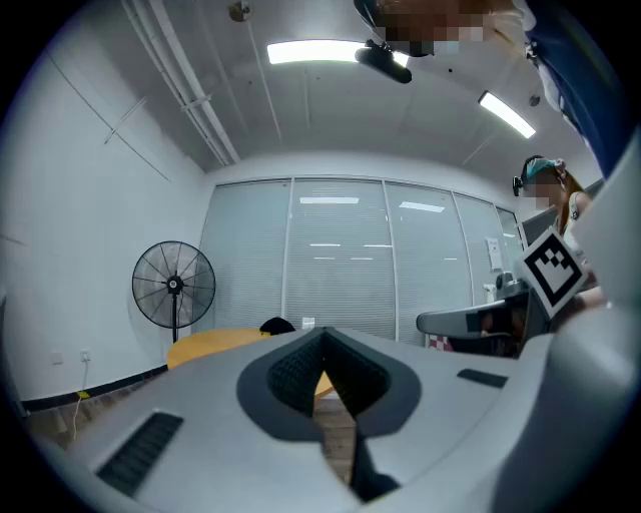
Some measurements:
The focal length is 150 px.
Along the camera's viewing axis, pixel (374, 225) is 156.4 centimetres out.
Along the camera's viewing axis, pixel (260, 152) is 180.9 centimetres out.
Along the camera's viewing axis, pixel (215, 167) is 175.9 centimetres out.
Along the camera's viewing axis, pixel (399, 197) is 165.7 centimetres out.
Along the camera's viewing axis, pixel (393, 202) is 163.6 centimetres out.
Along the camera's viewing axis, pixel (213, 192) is 167.3 centimetres out.
